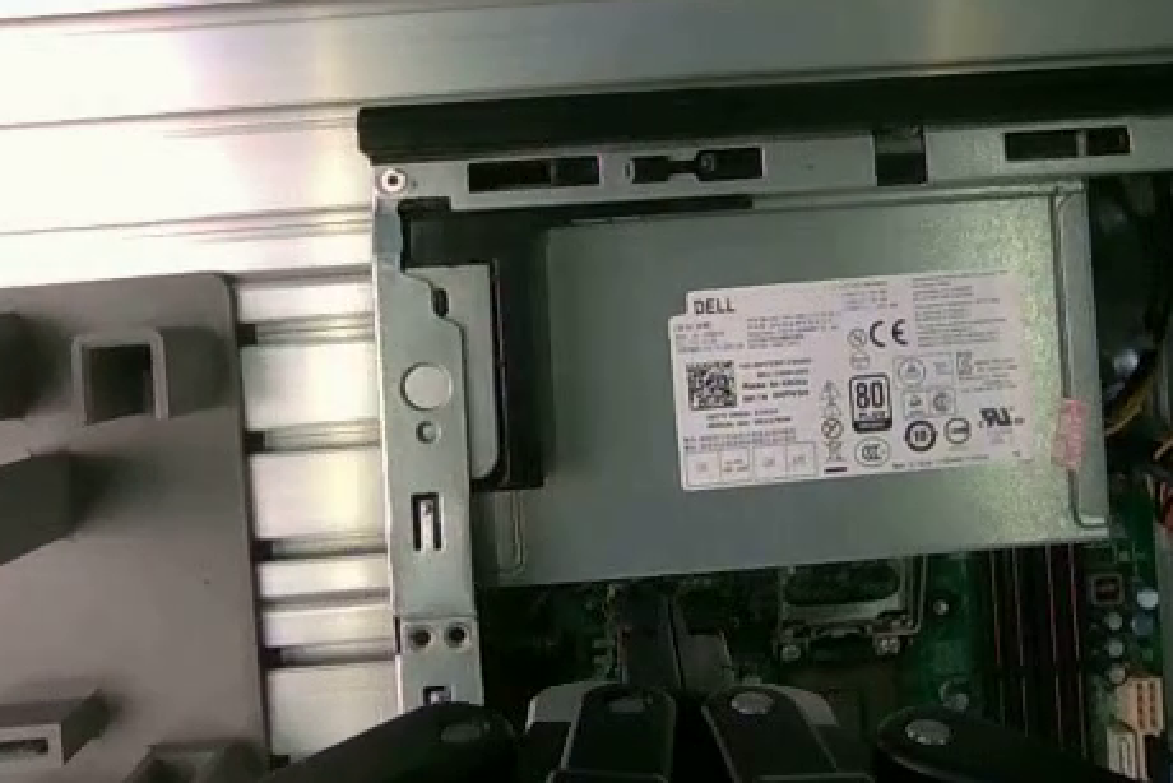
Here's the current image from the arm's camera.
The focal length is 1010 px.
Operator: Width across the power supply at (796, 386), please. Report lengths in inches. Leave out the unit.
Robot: 3.1
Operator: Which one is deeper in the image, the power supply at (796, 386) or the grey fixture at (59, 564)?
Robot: grey fixture
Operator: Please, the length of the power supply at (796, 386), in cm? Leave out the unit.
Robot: 11.9
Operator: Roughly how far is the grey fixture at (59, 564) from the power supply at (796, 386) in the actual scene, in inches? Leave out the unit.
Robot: 11.3
